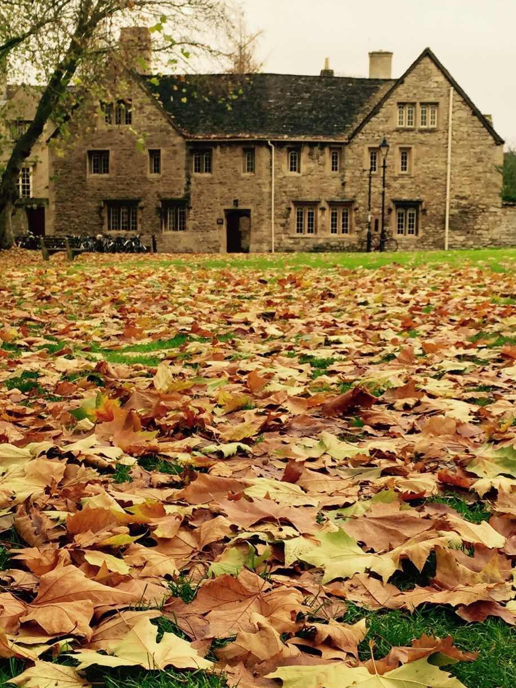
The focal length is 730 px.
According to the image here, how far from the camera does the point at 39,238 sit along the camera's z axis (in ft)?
122

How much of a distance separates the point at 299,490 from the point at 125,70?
22.4 metres

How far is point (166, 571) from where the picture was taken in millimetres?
2252

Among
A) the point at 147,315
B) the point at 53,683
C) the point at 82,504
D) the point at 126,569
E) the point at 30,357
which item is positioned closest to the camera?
the point at 53,683

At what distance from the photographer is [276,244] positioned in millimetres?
42989

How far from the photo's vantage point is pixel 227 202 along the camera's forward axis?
142 ft

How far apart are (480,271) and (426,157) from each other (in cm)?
3188

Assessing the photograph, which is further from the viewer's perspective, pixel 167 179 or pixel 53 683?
pixel 167 179

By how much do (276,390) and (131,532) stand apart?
2.06 m

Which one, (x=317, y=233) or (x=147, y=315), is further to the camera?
(x=317, y=233)

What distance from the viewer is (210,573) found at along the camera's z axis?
223cm

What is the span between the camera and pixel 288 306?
29.0 ft

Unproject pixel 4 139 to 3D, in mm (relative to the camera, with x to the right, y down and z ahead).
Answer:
(-8042, -6481, 23167)

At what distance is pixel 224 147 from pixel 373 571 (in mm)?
42682

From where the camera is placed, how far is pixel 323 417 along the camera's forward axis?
4.06 metres

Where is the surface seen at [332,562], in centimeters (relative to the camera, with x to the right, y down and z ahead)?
(23, 68, 228)

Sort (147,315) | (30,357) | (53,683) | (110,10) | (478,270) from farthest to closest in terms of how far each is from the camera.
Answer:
(110,10)
(478,270)
(147,315)
(30,357)
(53,683)

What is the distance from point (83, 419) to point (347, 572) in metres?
2.00

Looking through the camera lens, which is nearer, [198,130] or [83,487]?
[83,487]

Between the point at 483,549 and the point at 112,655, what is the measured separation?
1.21 metres

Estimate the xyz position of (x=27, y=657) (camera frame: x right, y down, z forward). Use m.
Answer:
(-0.55, 0.74, 1.74)

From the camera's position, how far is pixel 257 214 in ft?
142

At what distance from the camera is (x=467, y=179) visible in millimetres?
42943
